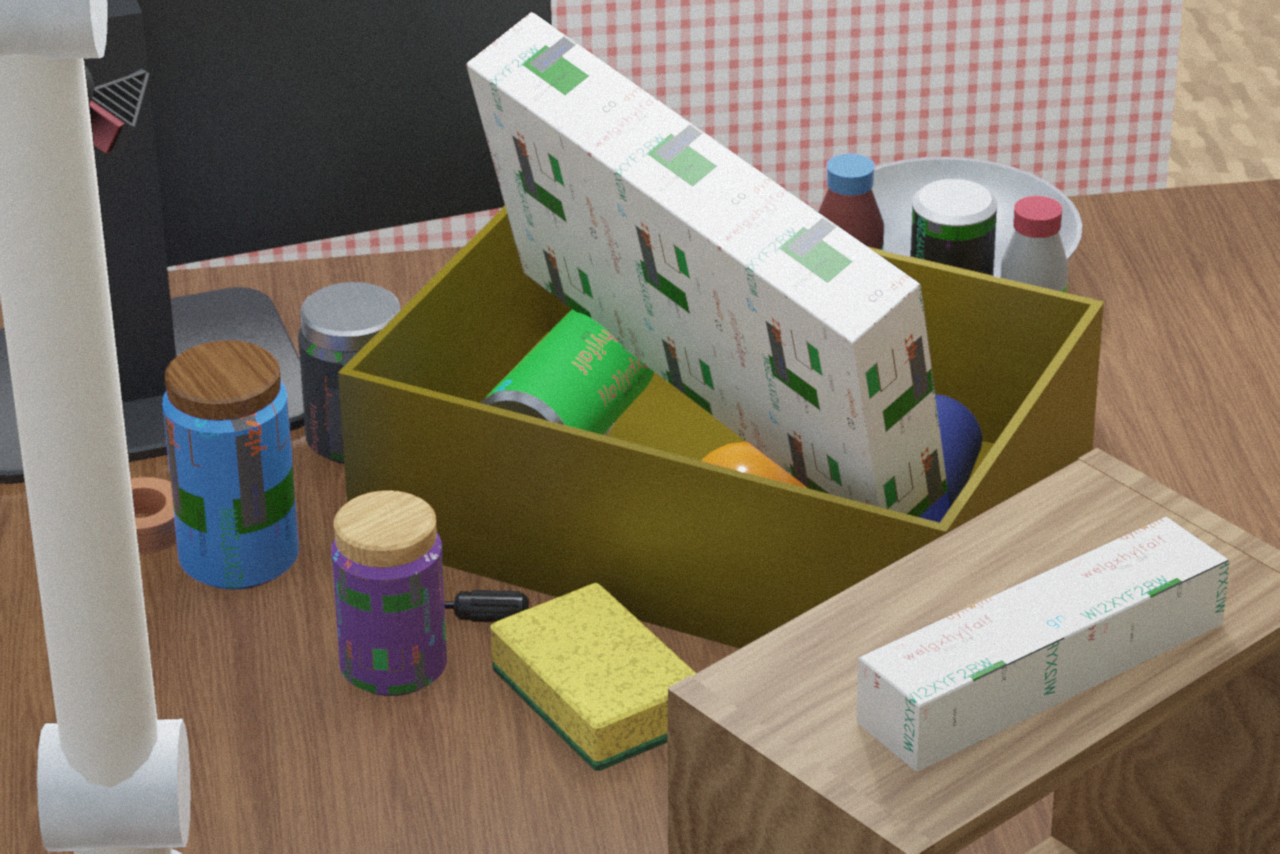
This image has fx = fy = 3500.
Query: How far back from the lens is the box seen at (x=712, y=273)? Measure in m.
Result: Approx. 1.92 metres.
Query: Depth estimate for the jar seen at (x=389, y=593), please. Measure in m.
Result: Approx. 1.94 metres.
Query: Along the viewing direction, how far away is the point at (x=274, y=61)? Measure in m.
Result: Approx. 2.15 metres.
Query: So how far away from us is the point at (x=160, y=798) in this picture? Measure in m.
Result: Approx. 1.73 metres.
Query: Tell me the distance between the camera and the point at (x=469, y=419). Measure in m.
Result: Approx. 2.02 metres.
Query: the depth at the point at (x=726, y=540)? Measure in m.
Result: Approx. 1.98 metres.
